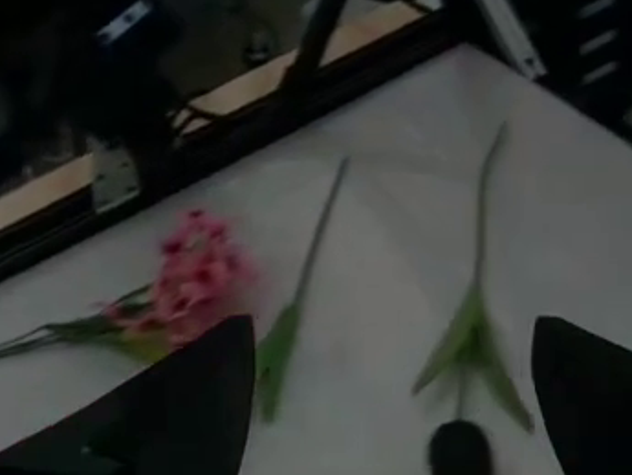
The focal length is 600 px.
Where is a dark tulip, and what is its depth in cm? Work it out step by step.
Location: (460, 448)
Opposite edges: (429, 464), (491, 464)
Size in pixels = 491 - 429 = 62 px
True size: about 3.4 cm
Depth = focal length * true size / size in pixels = 600 * 3.4 / 62 = 32.9 cm
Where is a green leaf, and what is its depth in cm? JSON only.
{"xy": [457, 340], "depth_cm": 39.1}
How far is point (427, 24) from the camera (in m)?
0.675
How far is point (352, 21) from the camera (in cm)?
74.8
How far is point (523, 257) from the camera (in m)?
0.425
